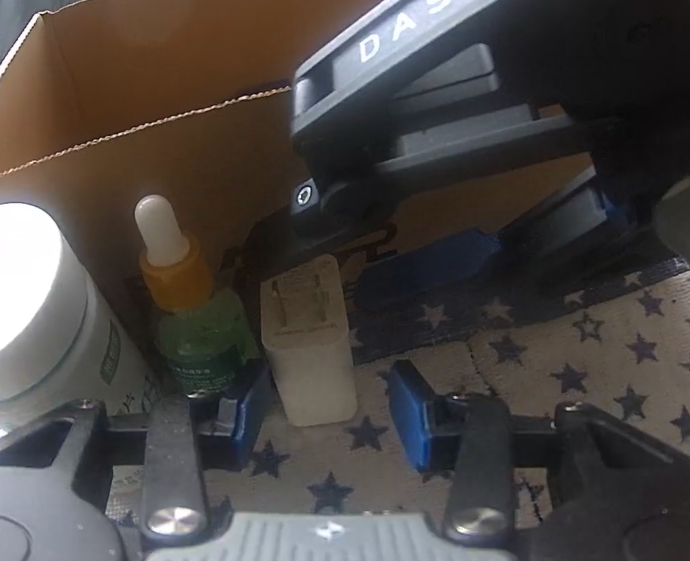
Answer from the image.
<question>Depth order question: does the white charger block at (311, 341) come after the cardboard box at (186, 70) going away from the camera?
(a) Yes
(b) No</question>
<answer>b</answer>
<question>Depth of the green dropper bottle at (196, 319) from the viewer?
(a) 0.15 m
(b) 0.22 m</question>
<answer>a</answer>
<question>Identify the one closer to the camera: the point at (30, 333) or the point at (186, 499).
(a) the point at (30, 333)
(b) the point at (186, 499)</question>
<answer>b</answer>
<question>Need the camera-distance difference: the point at (508, 238) minus the point at (420, 450).
(a) 0.06 m
(b) 0.03 m
(c) 0.04 m</question>
<answer>a</answer>
<question>Tell me the distance between the camera and the point at (24, 379).
(a) 0.10 m
(b) 0.02 m
(c) 0.05 m</question>
<answer>a</answer>
